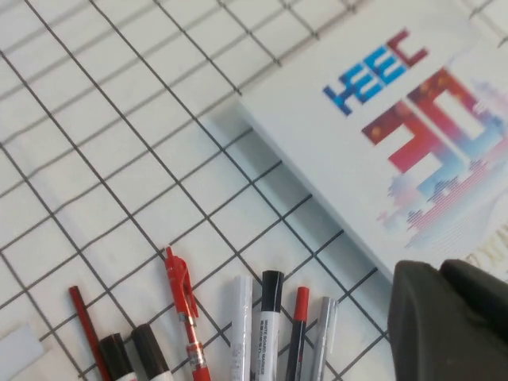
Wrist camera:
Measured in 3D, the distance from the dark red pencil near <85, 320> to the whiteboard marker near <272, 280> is 14 cm.
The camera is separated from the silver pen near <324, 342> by 35 cm.
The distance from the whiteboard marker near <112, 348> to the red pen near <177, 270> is 7 cm.
